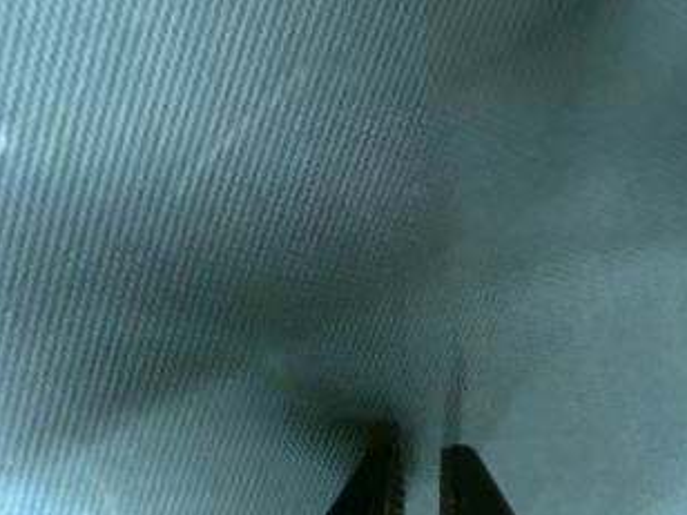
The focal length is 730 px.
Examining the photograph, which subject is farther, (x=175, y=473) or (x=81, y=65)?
(x=175, y=473)

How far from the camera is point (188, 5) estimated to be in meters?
0.066

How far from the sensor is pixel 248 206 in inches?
2.99

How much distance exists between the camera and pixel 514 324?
9.2cm

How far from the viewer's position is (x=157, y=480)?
0.087 m

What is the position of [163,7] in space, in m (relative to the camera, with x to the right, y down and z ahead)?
(-0.016, -0.022, 0.066)

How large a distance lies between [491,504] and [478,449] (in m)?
0.025

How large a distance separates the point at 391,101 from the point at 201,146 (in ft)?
0.064

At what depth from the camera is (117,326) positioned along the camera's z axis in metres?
0.078

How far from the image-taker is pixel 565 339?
0.095m

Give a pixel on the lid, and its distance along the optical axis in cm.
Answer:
[161,154], 7.1 cm

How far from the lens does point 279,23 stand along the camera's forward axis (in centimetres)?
6.9

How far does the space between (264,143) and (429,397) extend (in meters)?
0.040

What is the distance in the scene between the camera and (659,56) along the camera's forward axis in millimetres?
81

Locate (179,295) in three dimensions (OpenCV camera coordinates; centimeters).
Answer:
(-1.7, 0.4, 7.8)

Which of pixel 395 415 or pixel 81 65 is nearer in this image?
pixel 81 65

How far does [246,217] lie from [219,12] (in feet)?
0.067
